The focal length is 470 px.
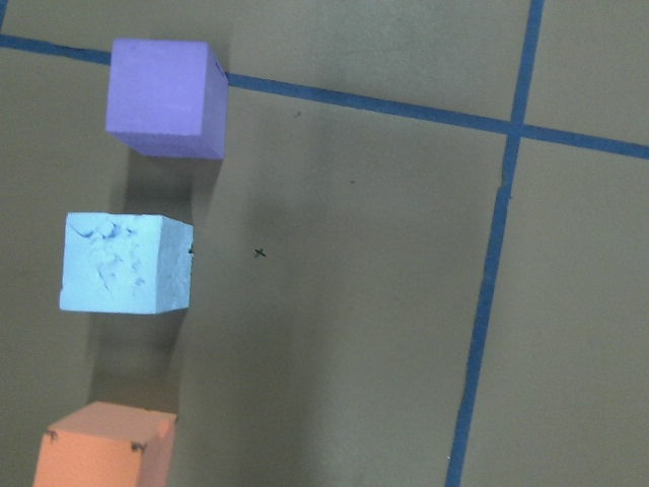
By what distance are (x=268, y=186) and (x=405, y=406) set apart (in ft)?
0.61

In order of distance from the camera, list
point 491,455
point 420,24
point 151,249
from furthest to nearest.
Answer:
point 420,24, point 491,455, point 151,249

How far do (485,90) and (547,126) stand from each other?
5.2cm

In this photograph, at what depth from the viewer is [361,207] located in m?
0.34

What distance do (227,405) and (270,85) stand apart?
234 millimetres

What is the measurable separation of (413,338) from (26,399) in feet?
0.92

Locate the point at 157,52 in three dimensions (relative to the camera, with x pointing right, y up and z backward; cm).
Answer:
(-10.4, 11.8, -29.0)

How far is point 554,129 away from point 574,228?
7.4 centimetres

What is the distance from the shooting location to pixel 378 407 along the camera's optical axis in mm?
331

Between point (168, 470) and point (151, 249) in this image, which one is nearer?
point (151, 249)

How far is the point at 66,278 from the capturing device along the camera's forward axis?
28.3 cm

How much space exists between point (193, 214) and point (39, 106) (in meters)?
0.14

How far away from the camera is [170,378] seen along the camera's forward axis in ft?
1.10

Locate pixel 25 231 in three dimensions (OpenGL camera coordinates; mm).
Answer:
(-220, 7, -344)

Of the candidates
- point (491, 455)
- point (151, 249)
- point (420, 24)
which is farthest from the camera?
point (420, 24)

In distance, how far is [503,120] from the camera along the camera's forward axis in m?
0.34

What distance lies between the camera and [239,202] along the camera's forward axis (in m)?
0.34

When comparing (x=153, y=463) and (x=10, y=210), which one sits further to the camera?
(x=10, y=210)

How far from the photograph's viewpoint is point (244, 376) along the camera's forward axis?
33.4 centimetres

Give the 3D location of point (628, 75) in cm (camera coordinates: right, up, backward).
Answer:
(22.4, 12.3, -34.5)

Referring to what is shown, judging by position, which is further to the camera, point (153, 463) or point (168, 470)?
point (168, 470)

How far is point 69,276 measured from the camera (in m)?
0.28

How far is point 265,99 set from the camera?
1.141ft
